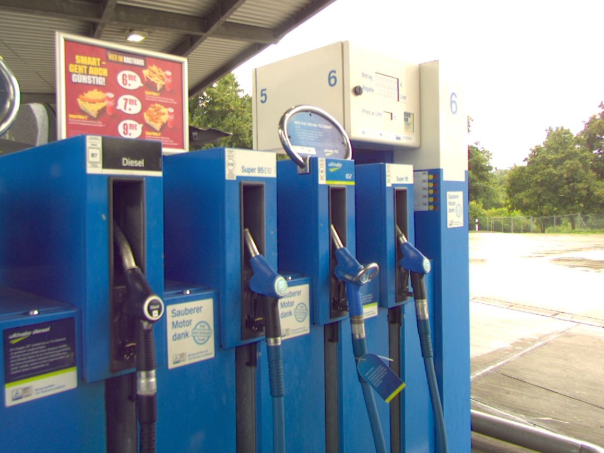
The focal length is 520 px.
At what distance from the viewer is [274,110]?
218 cm

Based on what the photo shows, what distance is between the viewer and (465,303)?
29.8ft

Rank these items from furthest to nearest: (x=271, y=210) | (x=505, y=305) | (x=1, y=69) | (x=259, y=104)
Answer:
(x=505, y=305)
(x=259, y=104)
(x=271, y=210)
(x=1, y=69)

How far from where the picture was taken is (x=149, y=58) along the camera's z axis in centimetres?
135

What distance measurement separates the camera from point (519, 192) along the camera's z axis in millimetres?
61141

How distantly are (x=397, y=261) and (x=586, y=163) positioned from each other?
44190 mm

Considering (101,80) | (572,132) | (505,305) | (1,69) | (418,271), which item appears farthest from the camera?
(572,132)

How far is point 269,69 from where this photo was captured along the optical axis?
7.01 ft

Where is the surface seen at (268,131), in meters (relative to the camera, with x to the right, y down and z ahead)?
(-0.13, -0.33, 1.88)

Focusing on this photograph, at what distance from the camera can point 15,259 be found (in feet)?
7.05

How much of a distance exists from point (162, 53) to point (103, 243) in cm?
210

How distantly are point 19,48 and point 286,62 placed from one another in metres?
1.36

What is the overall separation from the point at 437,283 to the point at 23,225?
9984 millimetres

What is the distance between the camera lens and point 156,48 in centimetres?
133

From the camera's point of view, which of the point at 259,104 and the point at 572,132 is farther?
the point at 572,132

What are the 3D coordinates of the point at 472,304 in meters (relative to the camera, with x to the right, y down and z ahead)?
(2.74, 1.22, 9.04)

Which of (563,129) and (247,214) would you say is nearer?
(247,214)

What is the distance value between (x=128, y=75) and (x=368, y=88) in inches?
39.7

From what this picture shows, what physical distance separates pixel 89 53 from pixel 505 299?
928 centimetres

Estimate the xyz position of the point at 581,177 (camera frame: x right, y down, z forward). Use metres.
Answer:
(25.59, -4.44, 52.25)

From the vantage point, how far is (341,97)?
6.67 feet

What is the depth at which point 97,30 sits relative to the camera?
141cm

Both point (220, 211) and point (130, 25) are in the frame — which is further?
point (220, 211)
